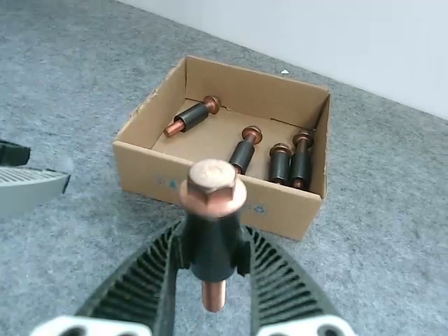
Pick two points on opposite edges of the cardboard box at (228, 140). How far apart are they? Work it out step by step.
Real size ≈ 15.8 cm
Edges: (132, 113), (324, 168)
Size in the image = √((324 − 132)² + (168 − 113)²) = 200 px
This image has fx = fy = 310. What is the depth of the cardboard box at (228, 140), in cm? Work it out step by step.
Distance from the camera = focal length × real size ÷ size in the image = 310 × 15.8 ÷ 200 = 24.5 cm
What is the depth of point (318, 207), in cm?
21.5
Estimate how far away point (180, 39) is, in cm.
47.9
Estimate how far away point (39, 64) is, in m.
0.383
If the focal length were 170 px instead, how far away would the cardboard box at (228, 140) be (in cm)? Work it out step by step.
Distance from the camera = focal length × real size ÷ size in the image = 170 × 15.8 ÷ 200 = 13.4 cm
